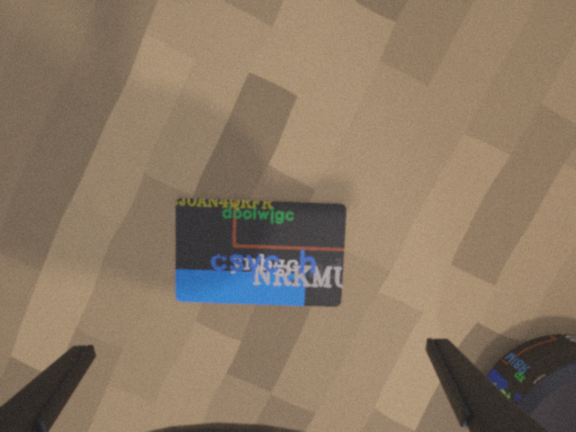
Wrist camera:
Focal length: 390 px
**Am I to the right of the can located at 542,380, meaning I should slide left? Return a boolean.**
false

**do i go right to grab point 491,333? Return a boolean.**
true

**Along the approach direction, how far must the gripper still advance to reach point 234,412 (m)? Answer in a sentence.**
The forward distance from the fingertips along the tool axis to point 234,412 is 0.067 m.

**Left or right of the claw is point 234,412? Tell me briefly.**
In this image, point 234,412 sits on the gripper's left.

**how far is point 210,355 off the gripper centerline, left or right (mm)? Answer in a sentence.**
Laterally, point 210,355 lies away from the gripper tips by 33 mm to the left.

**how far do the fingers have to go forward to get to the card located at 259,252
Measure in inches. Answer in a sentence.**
Depth-wise, along the approach, the card located at 259,252 lies in front of the fingers by 3.5 in.

